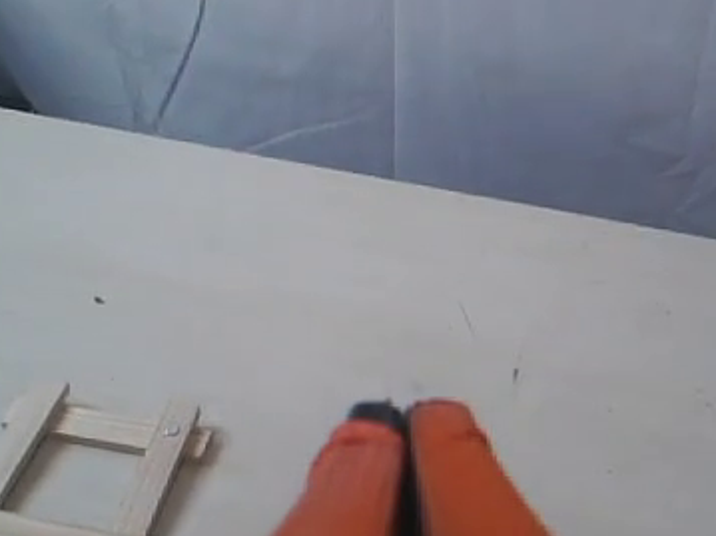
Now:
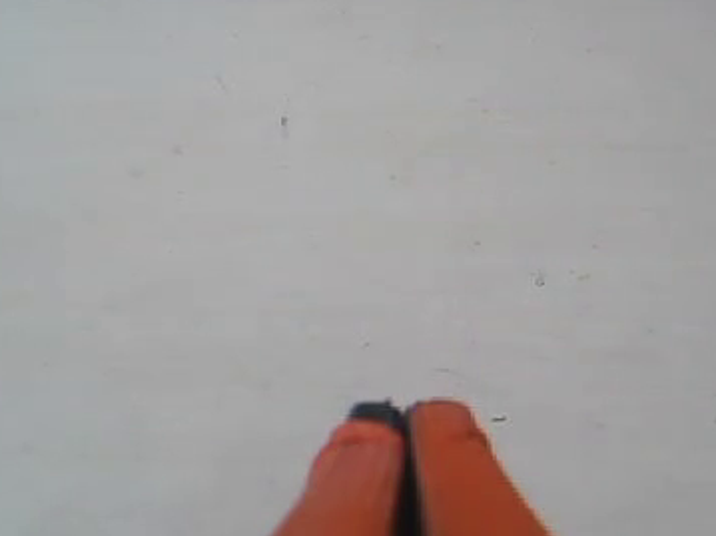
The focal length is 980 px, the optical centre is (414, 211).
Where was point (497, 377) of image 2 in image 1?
out of view
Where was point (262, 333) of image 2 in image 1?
out of view
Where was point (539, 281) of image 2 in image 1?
out of view
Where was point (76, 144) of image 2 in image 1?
[334, 360]
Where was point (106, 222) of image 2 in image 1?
hidden
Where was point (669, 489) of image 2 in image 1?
out of view
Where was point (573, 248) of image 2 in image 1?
out of view
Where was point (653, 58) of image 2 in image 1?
out of view
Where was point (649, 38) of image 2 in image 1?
out of view
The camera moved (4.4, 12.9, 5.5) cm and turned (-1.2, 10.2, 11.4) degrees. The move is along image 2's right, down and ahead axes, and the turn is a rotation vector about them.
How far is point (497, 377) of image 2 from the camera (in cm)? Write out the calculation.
In image 1: out of view, so can't triangulate
Depth ≈ 36.8 cm
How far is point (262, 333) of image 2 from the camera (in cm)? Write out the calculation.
In image 1: out of view, so can't triangulate
Depth ≈ 39.1 cm
